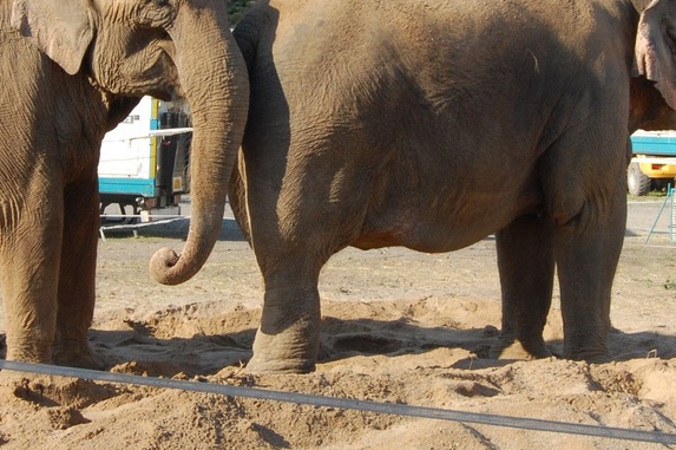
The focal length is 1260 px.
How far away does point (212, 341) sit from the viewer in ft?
30.2

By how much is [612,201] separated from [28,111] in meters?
3.68

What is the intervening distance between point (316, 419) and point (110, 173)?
13566 millimetres

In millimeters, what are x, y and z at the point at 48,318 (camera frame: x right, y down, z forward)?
(-1584, 510, 6872)

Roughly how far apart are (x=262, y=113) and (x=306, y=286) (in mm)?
1002

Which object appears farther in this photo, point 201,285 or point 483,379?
point 201,285

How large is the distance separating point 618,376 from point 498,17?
223 cm

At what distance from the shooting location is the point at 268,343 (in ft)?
23.5

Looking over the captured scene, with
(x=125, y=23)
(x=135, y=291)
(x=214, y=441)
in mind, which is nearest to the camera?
(x=214, y=441)

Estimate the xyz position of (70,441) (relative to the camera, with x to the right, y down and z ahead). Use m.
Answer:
(-1.18, 0.95, 5.58)

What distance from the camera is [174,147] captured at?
65.8 ft

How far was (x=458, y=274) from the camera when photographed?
49.4 ft

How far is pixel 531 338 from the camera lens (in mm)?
8719

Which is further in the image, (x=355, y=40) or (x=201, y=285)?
(x=201, y=285)

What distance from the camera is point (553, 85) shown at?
25.1ft

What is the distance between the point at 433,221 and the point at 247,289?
231 inches

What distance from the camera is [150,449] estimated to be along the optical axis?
17.9ft

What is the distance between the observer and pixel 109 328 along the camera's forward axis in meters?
9.71

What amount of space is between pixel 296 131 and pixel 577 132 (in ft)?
6.36

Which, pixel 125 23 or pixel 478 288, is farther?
pixel 478 288

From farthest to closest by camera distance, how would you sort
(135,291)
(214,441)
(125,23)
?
(135,291) > (125,23) > (214,441)

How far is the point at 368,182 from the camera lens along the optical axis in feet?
23.2

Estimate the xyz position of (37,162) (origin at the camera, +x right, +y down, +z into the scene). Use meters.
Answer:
(-1.63, -0.34, 6.75)
